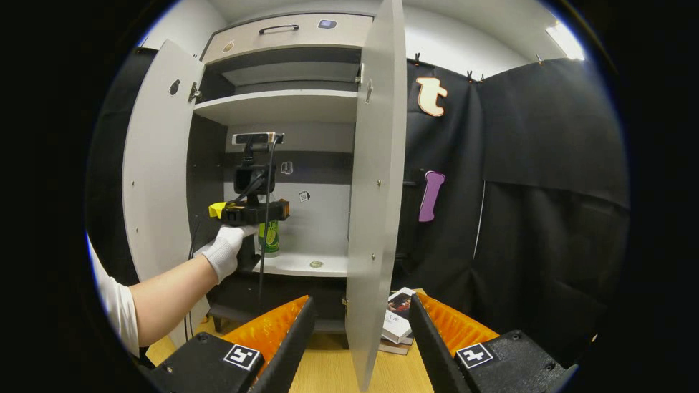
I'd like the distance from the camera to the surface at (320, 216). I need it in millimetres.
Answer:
Approximately 692 mm
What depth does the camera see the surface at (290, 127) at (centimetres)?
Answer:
Approximately 64.4 cm
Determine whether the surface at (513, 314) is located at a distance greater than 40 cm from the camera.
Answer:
Yes
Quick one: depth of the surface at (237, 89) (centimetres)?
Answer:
Approximately 60.8 cm
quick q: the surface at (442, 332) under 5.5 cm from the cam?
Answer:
No
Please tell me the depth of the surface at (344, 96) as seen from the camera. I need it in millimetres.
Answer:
Approximately 416 mm
